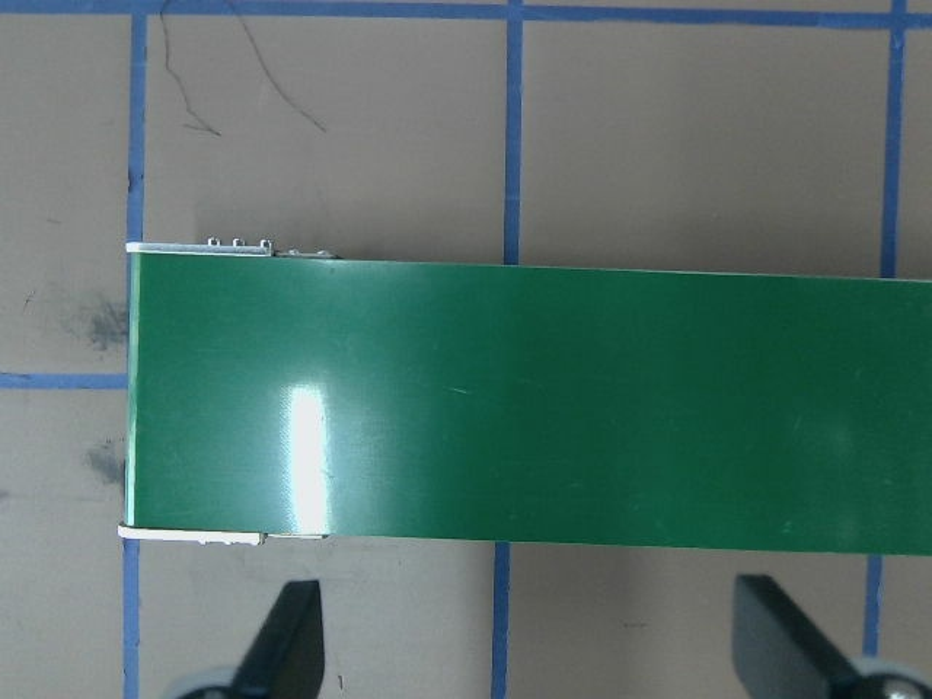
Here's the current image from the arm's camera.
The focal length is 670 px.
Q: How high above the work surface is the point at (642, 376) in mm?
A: 64 millimeters.
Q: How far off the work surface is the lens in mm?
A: 431 millimeters.
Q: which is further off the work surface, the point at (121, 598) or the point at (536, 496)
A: The point at (536, 496).
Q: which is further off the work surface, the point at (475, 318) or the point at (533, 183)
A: The point at (475, 318).
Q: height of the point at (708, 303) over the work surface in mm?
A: 64 millimeters.
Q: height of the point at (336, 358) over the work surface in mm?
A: 66 millimeters.
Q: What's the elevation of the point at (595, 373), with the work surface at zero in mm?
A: 64 millimeters.
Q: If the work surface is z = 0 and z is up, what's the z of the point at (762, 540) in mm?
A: 66 millimeters.
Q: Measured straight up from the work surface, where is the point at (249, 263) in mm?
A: 68 millimeters.
